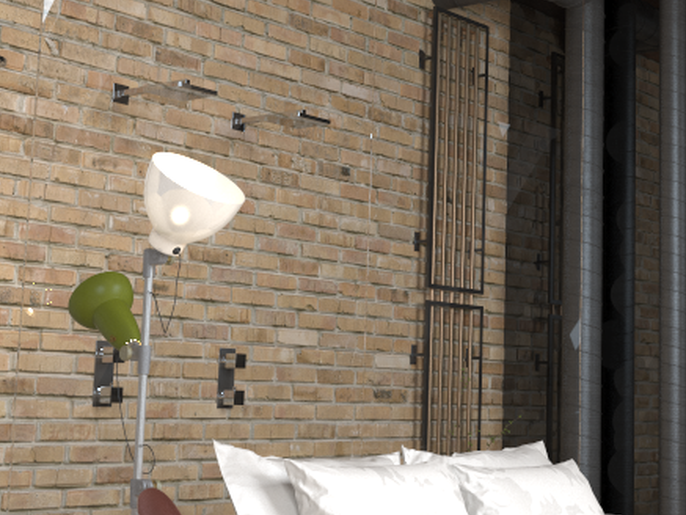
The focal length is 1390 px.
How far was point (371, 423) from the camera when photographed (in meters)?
4.94

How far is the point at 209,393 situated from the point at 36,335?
66 centimetres

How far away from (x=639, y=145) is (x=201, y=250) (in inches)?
126

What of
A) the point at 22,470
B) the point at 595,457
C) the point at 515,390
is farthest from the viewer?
the point at 595,457

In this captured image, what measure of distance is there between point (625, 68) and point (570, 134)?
1.18 meters

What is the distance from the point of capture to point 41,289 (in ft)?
12.9

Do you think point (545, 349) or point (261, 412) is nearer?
point (261, 412)

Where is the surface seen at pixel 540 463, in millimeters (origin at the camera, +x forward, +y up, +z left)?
(5162, -767, -735)

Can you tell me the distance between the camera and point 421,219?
5197mm

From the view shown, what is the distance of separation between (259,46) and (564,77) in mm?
1845

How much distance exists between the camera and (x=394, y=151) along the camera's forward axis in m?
5.10

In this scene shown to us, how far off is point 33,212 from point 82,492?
0.79 metres

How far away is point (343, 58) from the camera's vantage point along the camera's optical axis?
4.91 m

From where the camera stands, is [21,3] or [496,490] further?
[21,3]

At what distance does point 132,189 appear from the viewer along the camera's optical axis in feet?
13.8

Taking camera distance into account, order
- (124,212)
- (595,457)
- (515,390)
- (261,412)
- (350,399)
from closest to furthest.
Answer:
(124,212)
(261,412)
(350,399)
(515,390)
(595,457)

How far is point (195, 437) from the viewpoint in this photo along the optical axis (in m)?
4.33

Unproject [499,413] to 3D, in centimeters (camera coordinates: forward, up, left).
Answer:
(551, -62, -62)

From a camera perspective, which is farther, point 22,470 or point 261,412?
point 261,412

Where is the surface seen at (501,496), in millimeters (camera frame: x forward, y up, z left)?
(4576, -785, -521)

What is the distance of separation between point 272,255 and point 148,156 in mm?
588

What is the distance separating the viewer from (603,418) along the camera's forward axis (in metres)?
6.89

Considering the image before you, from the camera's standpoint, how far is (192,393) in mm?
4332
